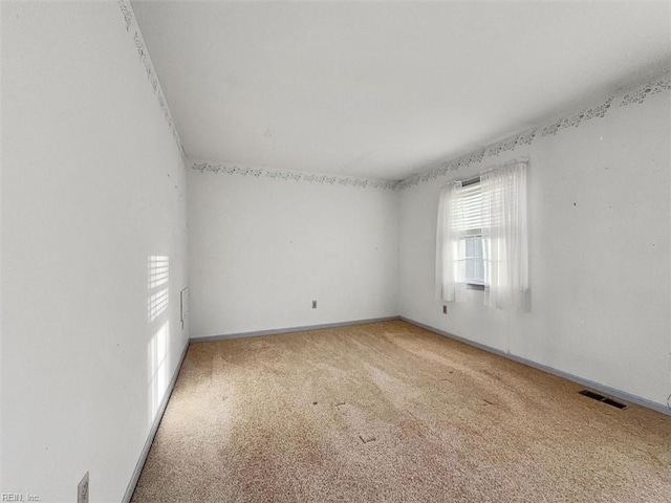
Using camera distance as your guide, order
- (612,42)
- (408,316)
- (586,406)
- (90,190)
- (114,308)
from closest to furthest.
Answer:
1. (90,190)
2. (114,308)
3. (612,42)
4. (586,406)
5. (408,316)

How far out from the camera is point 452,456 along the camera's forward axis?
5.30 feet

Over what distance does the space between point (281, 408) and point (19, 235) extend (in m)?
1.91

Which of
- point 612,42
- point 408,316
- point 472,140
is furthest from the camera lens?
point 408,316

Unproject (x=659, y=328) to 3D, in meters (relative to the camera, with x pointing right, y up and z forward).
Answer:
(2.25, -0.53, 2.04)

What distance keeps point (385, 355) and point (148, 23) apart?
3225 millimetres

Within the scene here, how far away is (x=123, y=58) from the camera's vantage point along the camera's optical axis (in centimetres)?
133

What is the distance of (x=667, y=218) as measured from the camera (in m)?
2.00

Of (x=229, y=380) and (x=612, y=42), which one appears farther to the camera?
(x=229, y=380)

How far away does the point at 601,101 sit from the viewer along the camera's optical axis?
234 centimetres

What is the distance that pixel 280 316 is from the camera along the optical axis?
4.11m

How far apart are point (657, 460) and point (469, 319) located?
2003mm

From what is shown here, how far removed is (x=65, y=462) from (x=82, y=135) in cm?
98

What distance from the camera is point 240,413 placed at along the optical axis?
6.76 feet

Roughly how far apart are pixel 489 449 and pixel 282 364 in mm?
1906

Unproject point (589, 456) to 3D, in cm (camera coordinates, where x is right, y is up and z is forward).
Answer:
(140, -113, 162)

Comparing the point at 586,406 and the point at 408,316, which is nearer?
the point at 586,406

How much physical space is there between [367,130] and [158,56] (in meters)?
1.75

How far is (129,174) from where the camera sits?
1.41m

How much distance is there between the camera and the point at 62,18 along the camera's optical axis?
83 cm

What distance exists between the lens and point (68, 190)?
34.0 inches

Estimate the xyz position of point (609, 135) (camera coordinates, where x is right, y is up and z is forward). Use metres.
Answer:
(2.15, 0.91, 2.30)
